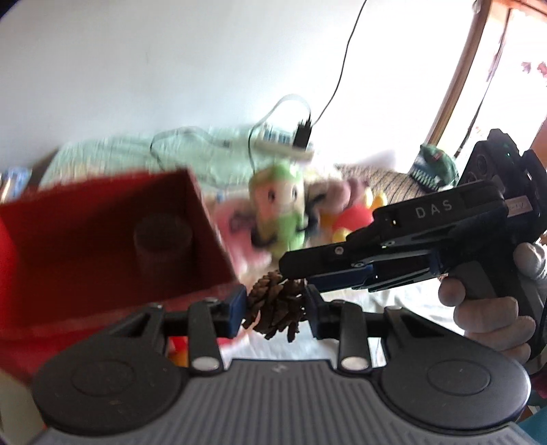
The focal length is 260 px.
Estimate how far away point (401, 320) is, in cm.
8.0
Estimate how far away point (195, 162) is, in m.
0.557
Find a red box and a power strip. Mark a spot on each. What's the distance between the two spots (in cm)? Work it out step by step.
Red box: pixel (71, 278), depth: about 26.6 cm
Power strip: pixel (272, 141), depth: about 66.4 cm
Gap in the image plane: about 41.2 cm
Depth gap = 66.4 - 26.6 = 39.8 cm
Distance = sqrt(gap in the image plane^2 + depth gap^2) = sqrt(41.2^2 + 39.8^2) = 57.3 cm
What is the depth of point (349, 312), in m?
0.091
